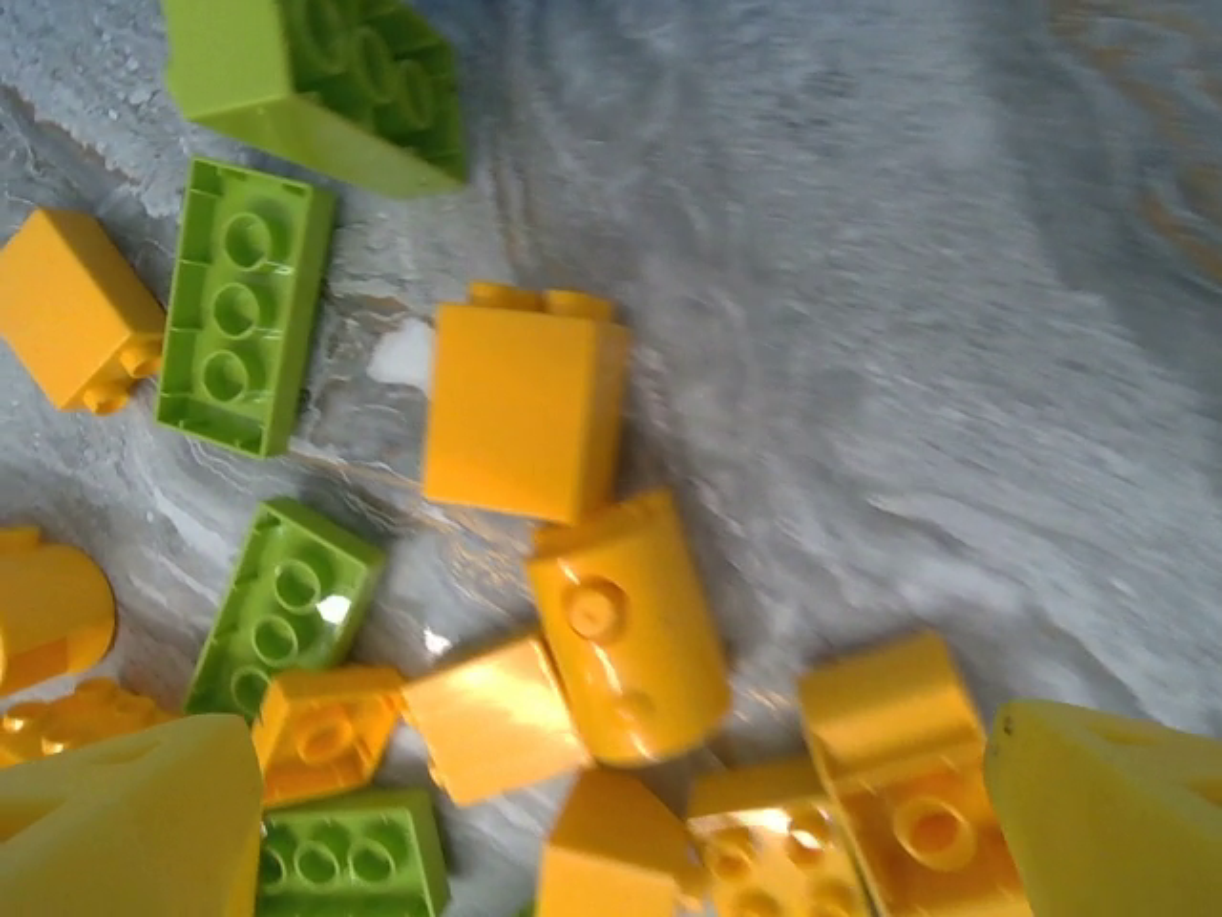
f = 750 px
The lego located at (526, 411) measures 0.040 m across.
Seen from the camera, the lego located at (526, 411) lies at a depth of 0.140 m.
